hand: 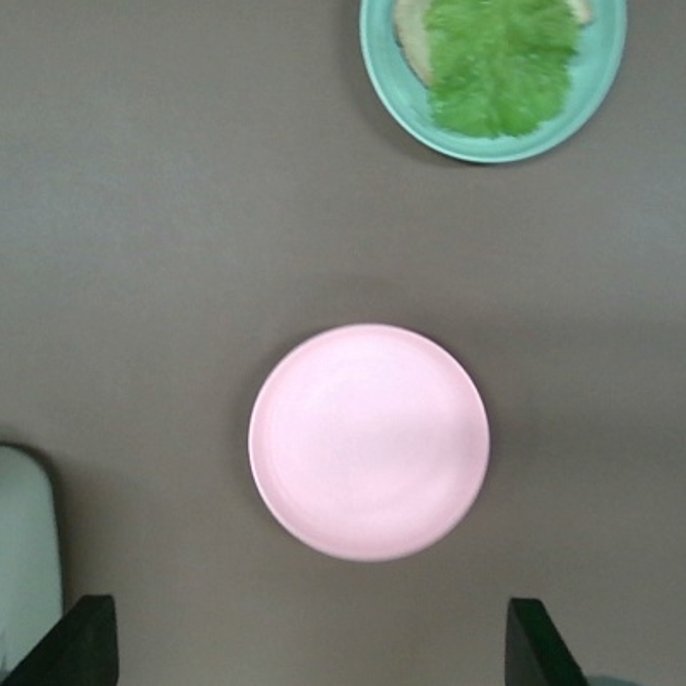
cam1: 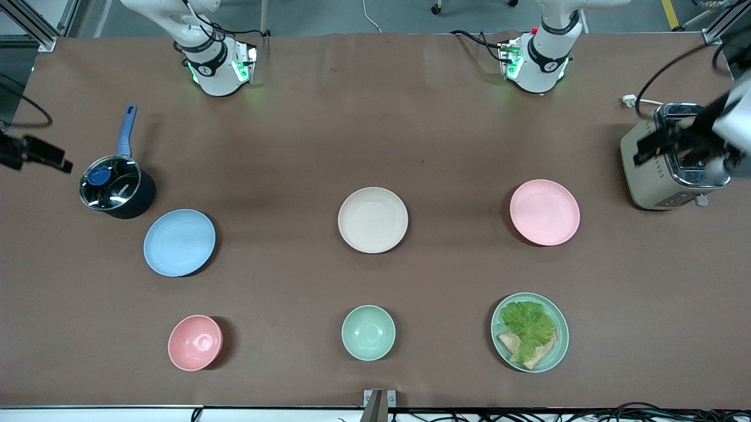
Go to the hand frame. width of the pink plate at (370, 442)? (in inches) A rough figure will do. 8in
